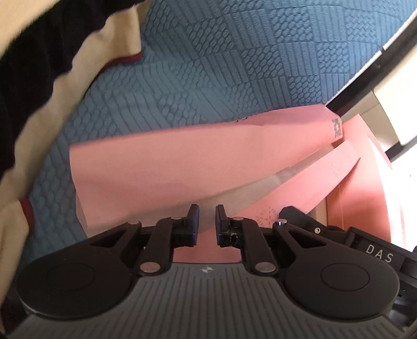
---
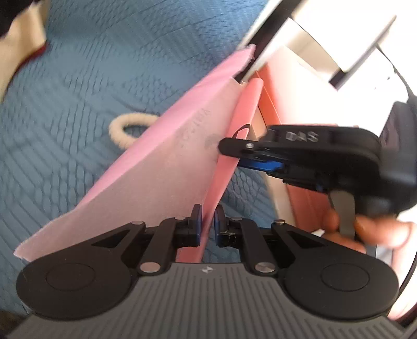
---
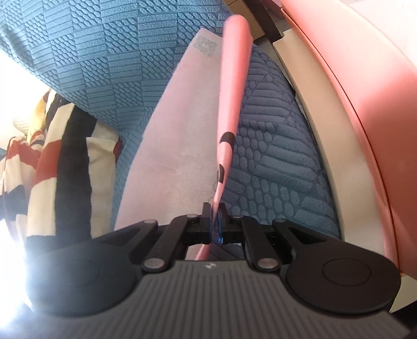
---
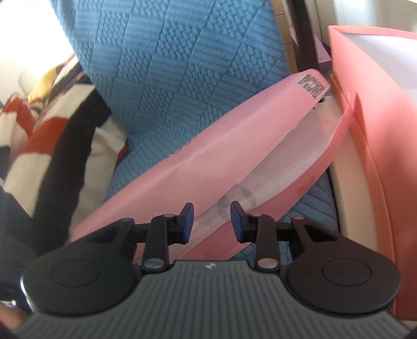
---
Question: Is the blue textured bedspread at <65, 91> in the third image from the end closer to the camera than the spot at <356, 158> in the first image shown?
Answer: Yep

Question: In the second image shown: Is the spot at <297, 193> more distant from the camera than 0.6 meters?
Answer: Nope

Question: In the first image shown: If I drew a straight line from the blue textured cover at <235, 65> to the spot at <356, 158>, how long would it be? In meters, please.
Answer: 0.289

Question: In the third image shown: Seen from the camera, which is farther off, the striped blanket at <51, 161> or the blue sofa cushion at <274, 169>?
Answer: striped blanket

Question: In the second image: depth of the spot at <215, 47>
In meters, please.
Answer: 0.310

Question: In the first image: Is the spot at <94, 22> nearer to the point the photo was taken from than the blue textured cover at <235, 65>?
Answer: Yep

